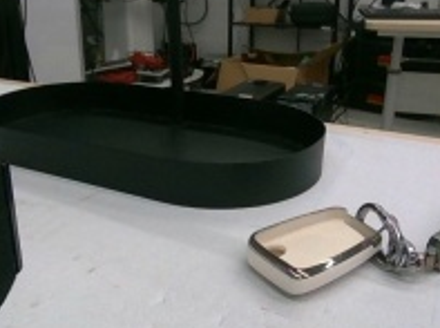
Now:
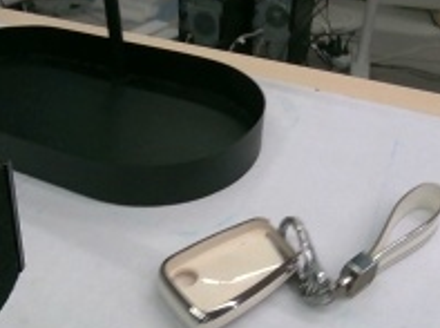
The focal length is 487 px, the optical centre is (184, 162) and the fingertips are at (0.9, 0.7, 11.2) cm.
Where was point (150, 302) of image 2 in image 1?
[239, 274]
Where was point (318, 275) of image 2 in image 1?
[404, 247]
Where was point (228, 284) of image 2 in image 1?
[318, 254]
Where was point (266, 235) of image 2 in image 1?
[345, 222]
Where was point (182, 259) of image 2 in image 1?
[269, 235]
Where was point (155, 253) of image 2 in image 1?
[235, 240]
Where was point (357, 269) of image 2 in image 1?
out of view
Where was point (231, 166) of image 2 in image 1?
[297, 175]
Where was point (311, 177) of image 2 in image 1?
[375, 190]
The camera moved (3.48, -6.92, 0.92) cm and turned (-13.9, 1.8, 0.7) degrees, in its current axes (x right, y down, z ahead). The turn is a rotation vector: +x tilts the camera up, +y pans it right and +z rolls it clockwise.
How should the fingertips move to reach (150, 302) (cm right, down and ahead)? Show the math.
In image 1: (239, 274)
Lens distortion: small
With the camera's turn undone = (239, 274) rotated by (13.9, -1.8, -0.7) degrees = (223, 153)
Disparity in y = 153 - 302 = -149 px
Pixels from centre = 153 - 162 = -9 px
Depth = (focal length × move down - pixels from centre × move ahead) / disparity = (487 × (-6.92) - (-9) × 0.92) / (-149) = (-3370.04 - (-8.28)) / (-149) = -3361.76 / (-149) = 22.6 cm
Right of the camera = (x - centre x) × depth / focal length = (150 - 184) × 22.6 / 487 = -1.6 cm
Down from the camera = (y - centre y) × depth / focal length = (302 - 162) × 22.6 / 487 = 6.5 cm
Offset = (right, down, depth) - fingertips = (-1.6, 6.5, 22.6) - (0.9, 0.7, 11.2) = (-2.5, 5.8, 11.4) cm
If I closed now, would that point be between the fingertips? no
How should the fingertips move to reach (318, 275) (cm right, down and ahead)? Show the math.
In image 1: (404, 247)
Lens distortion: small
With the camera's turn undone = (404, 247) rotated by (13.9, -1.8, -0.7) degrees = (384, 125)
Disparity in y = 125 - 275 = -150 px
Pixels from centre = 125 - 162 = -37 px
Depth = (focal length × move down - pixels from centre × move ahead) / disparity = (487 × (-6.92) - (-37) × 0.92) / (-150) = (-3370.04 - (-34.04)) / (-150) = -3336 / (-150) = 22.2 cm
Right of the camera = (x - centre x) × depth / focal length = (318 - 184) × 22.2 / 487 = 6.1 cm
Down from the camera = (y - centre y) × depth / focal length = (275 - 162) × 22.2 / 487 = 5.2 cm
Offset = (right, down, depth) - fingertips = (6.1, 5.2, 22.2) - (0.9, 0.7, 11.2) = (5.2, 4.5, 11.0) cm
If I closed now, would that point be between the fingertips? no
